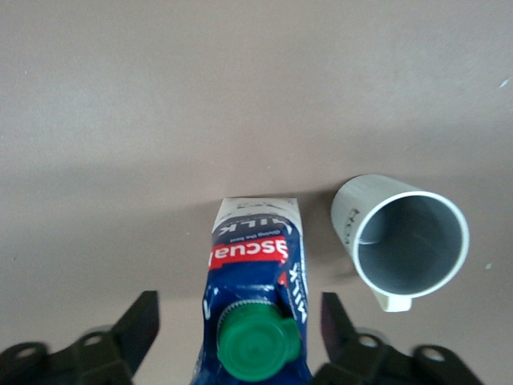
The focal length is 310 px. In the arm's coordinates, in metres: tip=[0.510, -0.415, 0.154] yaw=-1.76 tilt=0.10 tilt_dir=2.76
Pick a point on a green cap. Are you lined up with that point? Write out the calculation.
Green cap: pixel (258, 346)
Where the gripper would land: (239, 313)
Error right in the image ≈ 0.012 m
Error up in the image ≈ 0.007 m, after correcting for the viewing angle (in raw pixels, the point is below the landing spot)
Image right, in the arm's axes = (cos(yaw), sin(yaw)) = (cos(-1.76), sin(-1.76)) = (-0.188, -0.982)
Image up, in the arm's axes = (-sin(yaw), cos(yaw)) = (0.982, -0.188)
Move = error right * image right + error up * image up = 0.012 * (-0.188, -0.982) + 0.007 * (0.982, -0.188) = (0.005, -0.013) m
Goal = tip + move = (0.510, -0.415) + (0.005, -0.013) = (0.515, -0.428) m
Distance to move = sqrt(0.005^2 + (-0.013)^2) = 0.014 m
Lined up (within 0.02 m)? 0.014 < 0.02, so yes
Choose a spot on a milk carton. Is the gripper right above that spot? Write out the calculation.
Milk carton: pixel (254, 300)
Where the gripper would land: (239, 313)
Error right in the image ≈ 0.010 m
Error up in the image ≈ 0.022 m
Image right, in the arm's axes = (cos(yaw), sin(yaw)) = (cos(-1.76), sin(-1.76)) = (-0.188, -0.982)
Image up, in the arm's axes = (-sin(yaw), cos(yaw)) = (0.982, -0.188)
Move = error right * image right + error up * image up = 0.010 * (-0.188, -0.982) + 0.022 * (0.982, -0.188) = (0.020, -0.014) m
Goal = tip + move = (0.510, -0.415) + (0.020, -0.014) = (0.530, -0.429) m
Distance to move = sqrt(0.020^2 + (-0.014)^2) = 0.024 m
Lined up (within 0.02 m)? 0.024 >= 0.02, so no
